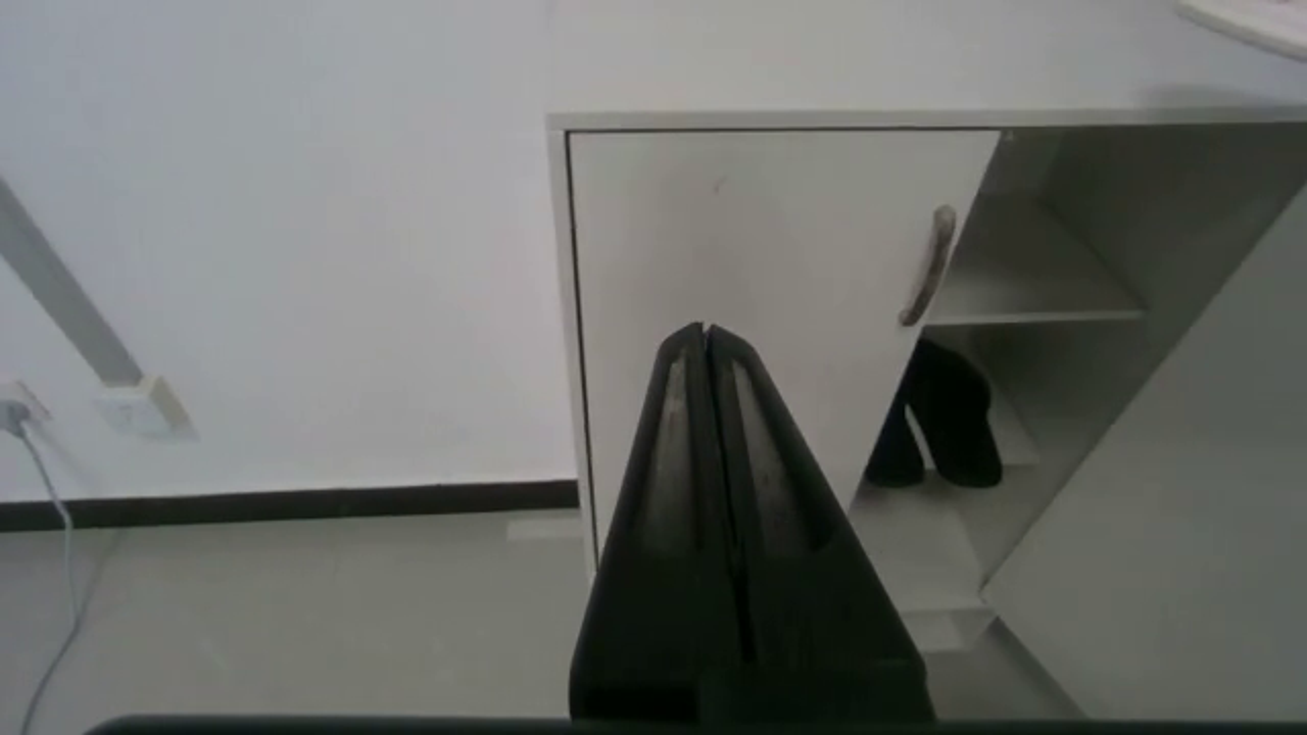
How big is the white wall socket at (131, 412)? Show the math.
Real span: about 9.8 cm
Edge pixels: (106, 419), (177, 400)
Span in the image = sqrt((177 - 106)^2 + (419 - 400)^2) = 73 px
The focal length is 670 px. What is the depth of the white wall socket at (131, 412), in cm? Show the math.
Distance = focal length * real span / span in the image = 670 * 9.8 / 73 = 89.9 cm
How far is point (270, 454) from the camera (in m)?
1.040
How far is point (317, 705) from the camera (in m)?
0.927
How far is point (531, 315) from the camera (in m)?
0.879
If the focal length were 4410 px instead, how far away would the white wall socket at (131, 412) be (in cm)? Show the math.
Distance = focal length * real span / span in the image = 4410 * 9.8 / 73 = 592.0 cm
